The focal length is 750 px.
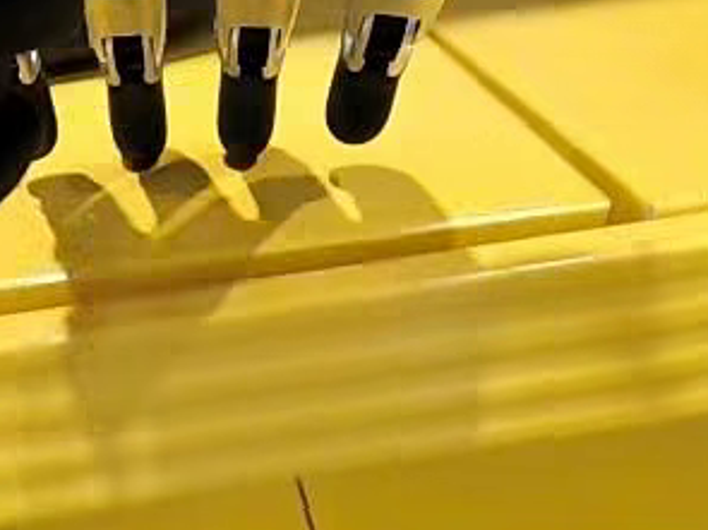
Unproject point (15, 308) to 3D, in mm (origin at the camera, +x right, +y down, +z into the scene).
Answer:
(-64, 8, 135)

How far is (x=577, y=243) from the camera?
0.513 feet

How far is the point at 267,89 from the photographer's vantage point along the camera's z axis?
0.151 m

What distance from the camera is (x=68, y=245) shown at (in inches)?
5.74

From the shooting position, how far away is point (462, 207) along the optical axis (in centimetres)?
16.3

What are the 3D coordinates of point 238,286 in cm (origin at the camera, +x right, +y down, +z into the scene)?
(-2.2, 0.4, 14.3)

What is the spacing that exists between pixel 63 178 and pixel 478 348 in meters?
0.097

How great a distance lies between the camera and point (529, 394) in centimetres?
15.8

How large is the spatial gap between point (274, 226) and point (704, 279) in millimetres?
82

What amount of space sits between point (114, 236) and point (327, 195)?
0.153 feet

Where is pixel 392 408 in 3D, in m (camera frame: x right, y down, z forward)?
(0.007, 0.028, 0.150)

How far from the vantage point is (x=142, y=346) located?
5.28 inches

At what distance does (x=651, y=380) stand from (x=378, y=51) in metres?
0.085

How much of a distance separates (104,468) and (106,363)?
0.021 m

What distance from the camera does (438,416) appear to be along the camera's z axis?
15.3 cm

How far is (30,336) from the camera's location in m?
0.130

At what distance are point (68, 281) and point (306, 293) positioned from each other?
46mm

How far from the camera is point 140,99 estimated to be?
151 mm
